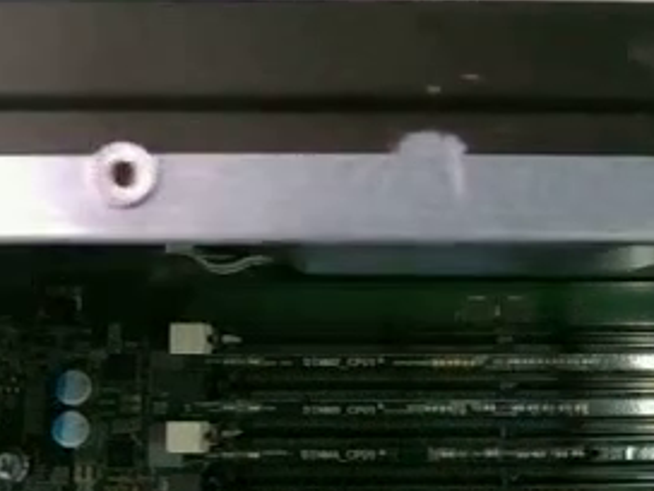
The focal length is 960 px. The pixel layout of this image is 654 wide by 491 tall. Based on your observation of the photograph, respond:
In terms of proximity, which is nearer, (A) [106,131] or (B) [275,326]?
(A) [106,131]

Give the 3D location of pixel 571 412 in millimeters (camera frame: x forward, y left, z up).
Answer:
(219, -55, -38)

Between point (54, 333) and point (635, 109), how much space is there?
17.2 cm

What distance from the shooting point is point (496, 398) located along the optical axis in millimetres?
219

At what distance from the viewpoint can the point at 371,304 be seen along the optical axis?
0.22 metres

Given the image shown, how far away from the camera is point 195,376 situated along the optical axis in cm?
21.3

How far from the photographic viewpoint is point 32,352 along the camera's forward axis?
21.7 centimetres

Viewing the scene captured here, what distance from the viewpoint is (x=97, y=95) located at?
7.0cm

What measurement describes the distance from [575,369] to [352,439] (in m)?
0.05

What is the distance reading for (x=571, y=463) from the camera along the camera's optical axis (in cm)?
21.8

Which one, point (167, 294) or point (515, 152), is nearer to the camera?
point (515, 152)

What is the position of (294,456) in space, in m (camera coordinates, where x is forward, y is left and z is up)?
(0.215, 0.007, -0.047)

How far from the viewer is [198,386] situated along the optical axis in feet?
0.70

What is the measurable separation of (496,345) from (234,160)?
0.16 meters

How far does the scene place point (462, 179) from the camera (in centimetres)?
7.2

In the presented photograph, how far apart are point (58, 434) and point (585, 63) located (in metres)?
0.17

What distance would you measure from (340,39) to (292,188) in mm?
12

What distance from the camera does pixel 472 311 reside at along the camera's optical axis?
0.22 meters

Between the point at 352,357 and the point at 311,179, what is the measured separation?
0.495ft

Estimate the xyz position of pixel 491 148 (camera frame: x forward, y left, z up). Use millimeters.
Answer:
(72, -12, 7)
